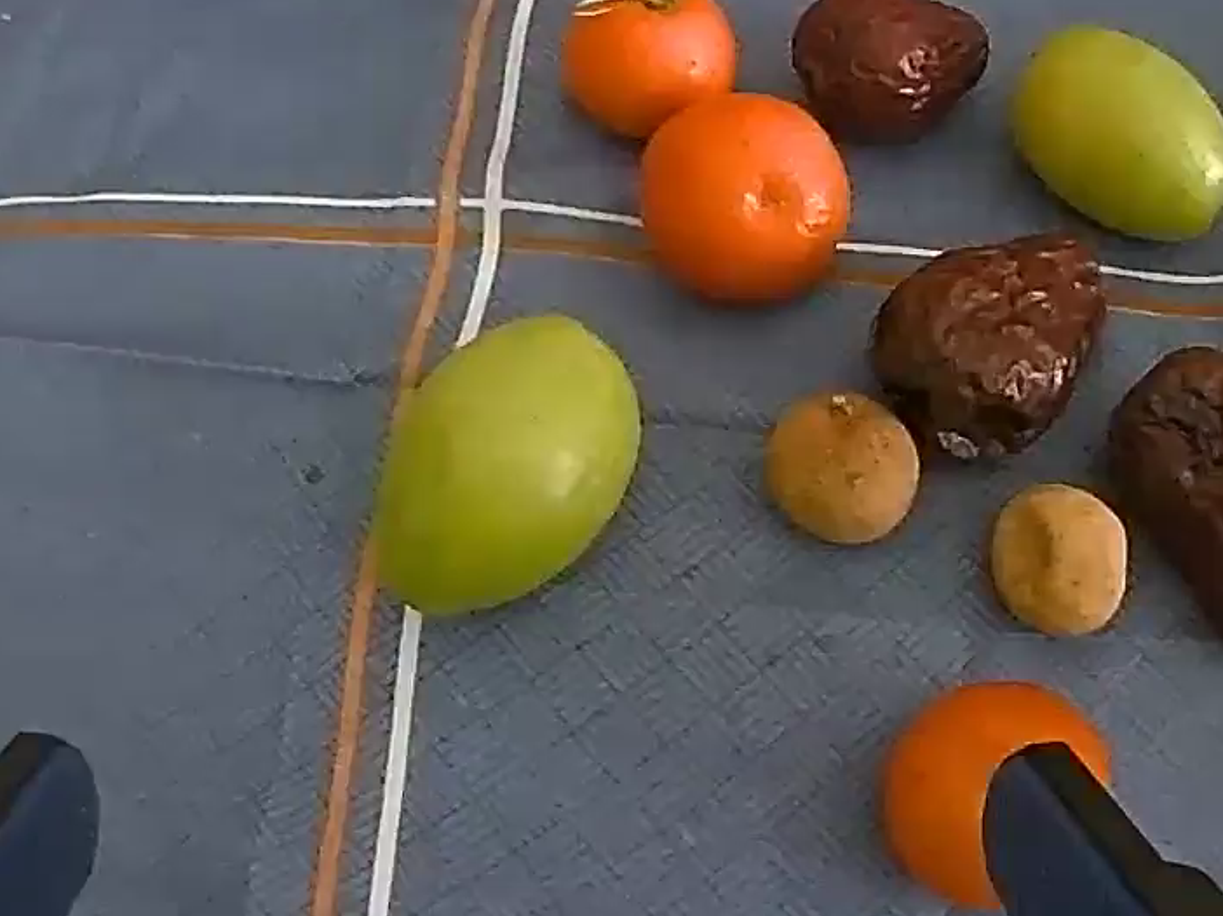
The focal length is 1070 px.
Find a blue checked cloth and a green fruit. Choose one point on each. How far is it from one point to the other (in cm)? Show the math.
Blue checked cloth: at (162, 39), depth: about 25.6 cm
Green fruit: at (507, 458), depth: about 16.3 cm
Difference in the image plane: about 14.1 cm
Depth difference = 25.6 - 16.3 = 9.3 cm
Distance = sqrt(difference in the image plane^2 + depth difference^2) = sqrt(14.1^2 + 9.3^2) = 16.9 cm
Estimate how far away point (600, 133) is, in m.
0.224
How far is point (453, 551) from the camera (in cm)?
16.5
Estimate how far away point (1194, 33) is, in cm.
21.5
